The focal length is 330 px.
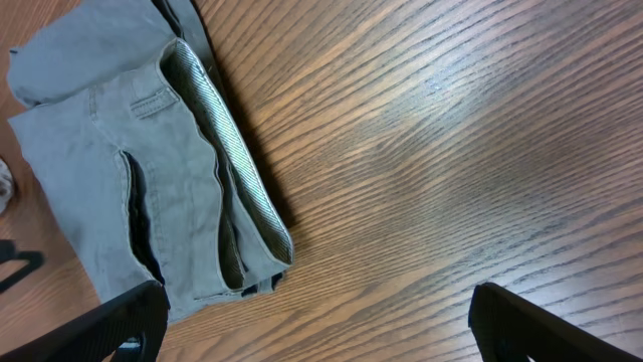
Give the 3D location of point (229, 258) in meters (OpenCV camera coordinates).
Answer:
(-0.071, 0.063, 0.259)

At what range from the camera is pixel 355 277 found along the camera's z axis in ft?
0.839

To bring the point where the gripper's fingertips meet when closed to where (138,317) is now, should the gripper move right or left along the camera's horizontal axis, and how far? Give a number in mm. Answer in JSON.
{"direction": "left", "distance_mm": 44}

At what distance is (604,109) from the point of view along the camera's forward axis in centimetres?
17.0

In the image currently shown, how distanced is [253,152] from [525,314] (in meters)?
0.228

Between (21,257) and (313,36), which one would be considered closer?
(313,36)

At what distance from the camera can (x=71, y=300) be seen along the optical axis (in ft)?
1.481

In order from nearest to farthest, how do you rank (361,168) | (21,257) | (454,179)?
(454,179)
(361,168)
(21,257)

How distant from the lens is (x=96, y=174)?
0.311 meters

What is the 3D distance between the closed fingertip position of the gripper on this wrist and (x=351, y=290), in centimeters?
17.6

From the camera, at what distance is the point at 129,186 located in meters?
0.293

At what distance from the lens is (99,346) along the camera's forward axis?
67 mm

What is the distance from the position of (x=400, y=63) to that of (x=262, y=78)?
4.13 inches

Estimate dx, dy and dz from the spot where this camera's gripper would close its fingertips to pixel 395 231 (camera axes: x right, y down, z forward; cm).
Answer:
(5.5, 0.2, 14.0)

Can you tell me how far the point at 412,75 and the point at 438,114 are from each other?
2.9 centimetres

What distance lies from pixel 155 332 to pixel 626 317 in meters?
0.247

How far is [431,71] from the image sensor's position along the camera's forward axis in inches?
7.92

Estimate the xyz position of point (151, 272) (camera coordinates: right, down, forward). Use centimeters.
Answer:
(-16.0, 8.8, 31.0)

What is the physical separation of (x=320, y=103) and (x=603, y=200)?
18.0 centimetres

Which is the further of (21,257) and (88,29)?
(21,257)

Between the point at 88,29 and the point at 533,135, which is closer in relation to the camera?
the point at 533,135

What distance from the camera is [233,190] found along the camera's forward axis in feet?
0.808

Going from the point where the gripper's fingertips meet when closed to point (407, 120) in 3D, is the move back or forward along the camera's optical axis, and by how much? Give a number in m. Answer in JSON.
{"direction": "forward", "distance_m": 0.119}

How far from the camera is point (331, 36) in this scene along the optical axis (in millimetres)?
223

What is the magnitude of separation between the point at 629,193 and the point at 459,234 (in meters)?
0.090

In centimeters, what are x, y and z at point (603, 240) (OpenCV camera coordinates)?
(16.2, 3.5, 18.4)

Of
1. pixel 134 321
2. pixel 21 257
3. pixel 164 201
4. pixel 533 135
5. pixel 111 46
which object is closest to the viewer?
pixel 134 321
